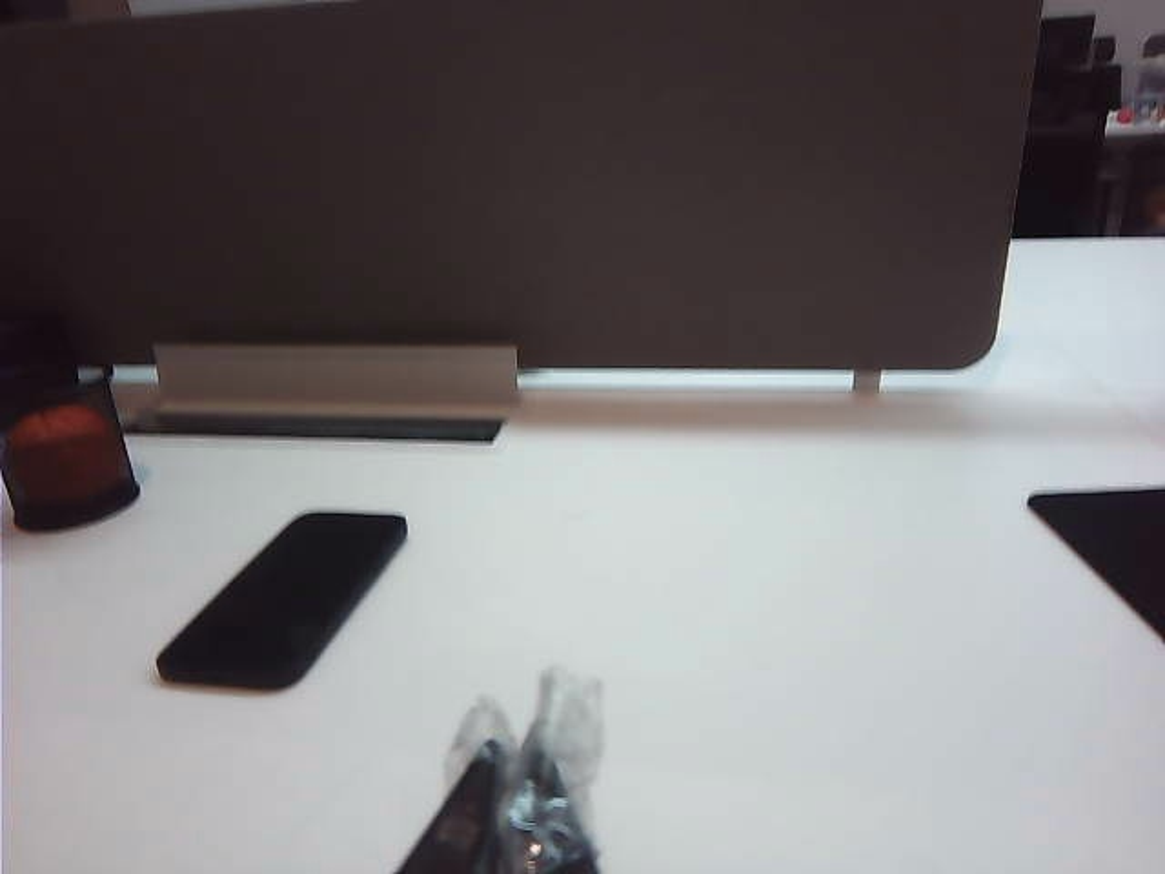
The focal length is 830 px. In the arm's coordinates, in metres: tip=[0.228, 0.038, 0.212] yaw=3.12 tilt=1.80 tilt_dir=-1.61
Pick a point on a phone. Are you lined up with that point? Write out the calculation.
Phone: at (284, 596)
Spot straight below the gripper: below the image
Offset right in the image ≈ -0.188 m
Offset up in the image ≈ 0.351 m
Image right, in the arm's axes = (cos(yaw), sin(yaw)) = (cos(3.12), sin(3.12)) = (-1.000, 0.022)
Image up, in the arm's axes = (-sin(yaw), cos(yaw)) = (-0.022, -1.000)
Move = offset right * image right + offset up * image up = -0.188 * (-1.000, 0.022) + 0.351 * (-0.022, -1.000) = (0.180, -0.355) m
Target = tip + move = (0.228, 0.038) + (0.180, -0.355) = (0.408, -0.317) m
Length of the move = sqrt(0.180^2 + (-0.355)^2) = 0.398 m
Lined up (within 0.02 m)? 0.398 >= 0.02, so no
